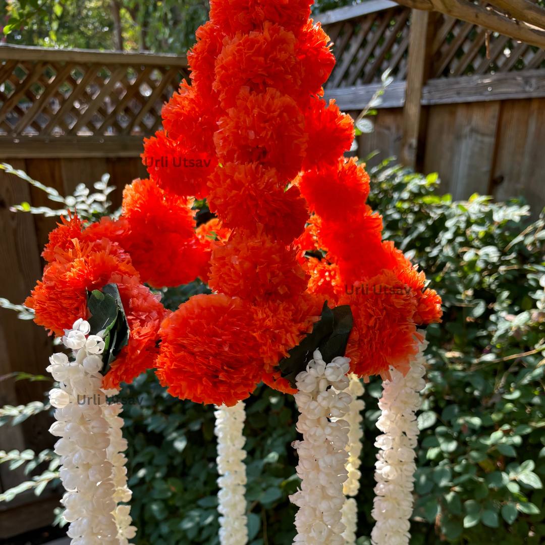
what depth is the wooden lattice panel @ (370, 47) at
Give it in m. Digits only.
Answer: 2.85
